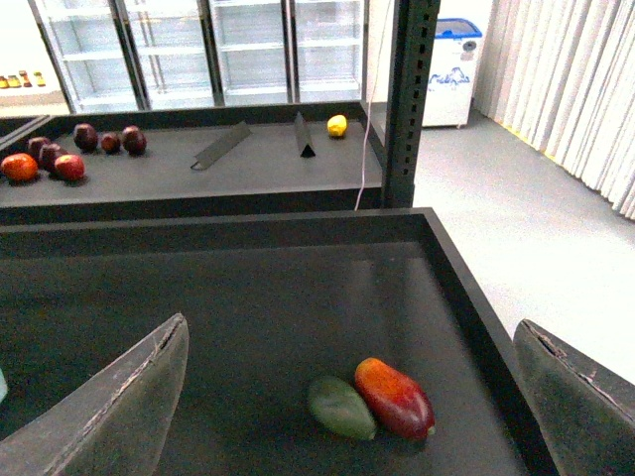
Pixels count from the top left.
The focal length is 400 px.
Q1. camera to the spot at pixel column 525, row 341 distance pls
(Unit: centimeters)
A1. 9.6 centimeters

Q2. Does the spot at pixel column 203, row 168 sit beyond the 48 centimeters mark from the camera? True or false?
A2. true

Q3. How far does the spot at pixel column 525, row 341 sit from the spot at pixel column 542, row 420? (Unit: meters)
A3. 0.018 meters

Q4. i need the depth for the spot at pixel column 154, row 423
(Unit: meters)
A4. 0.083 meters

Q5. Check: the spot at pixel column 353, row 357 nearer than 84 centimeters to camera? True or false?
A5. true

